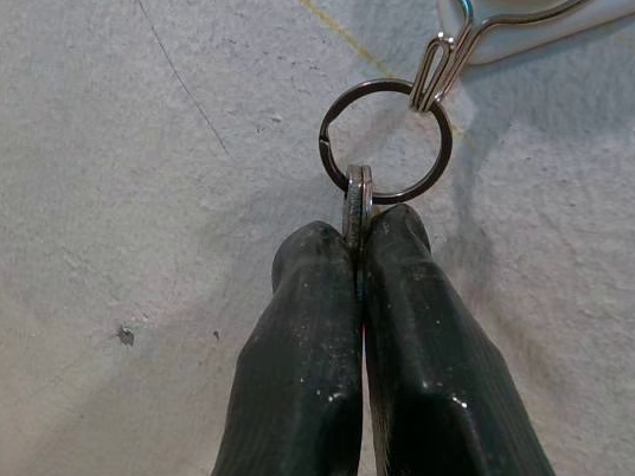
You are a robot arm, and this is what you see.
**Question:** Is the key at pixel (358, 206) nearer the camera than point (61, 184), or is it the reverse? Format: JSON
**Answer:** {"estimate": "key at pixel (358, 206)"}

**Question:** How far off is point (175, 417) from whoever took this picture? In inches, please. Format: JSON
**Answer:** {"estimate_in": 6.7}

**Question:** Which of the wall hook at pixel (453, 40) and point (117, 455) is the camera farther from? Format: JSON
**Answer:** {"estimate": "point (117, 455)"}

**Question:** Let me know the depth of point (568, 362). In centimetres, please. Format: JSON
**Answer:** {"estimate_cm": 10.6}

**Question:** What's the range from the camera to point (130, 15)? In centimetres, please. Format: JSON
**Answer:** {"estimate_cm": 13.6}

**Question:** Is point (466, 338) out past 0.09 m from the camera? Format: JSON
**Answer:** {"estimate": false}

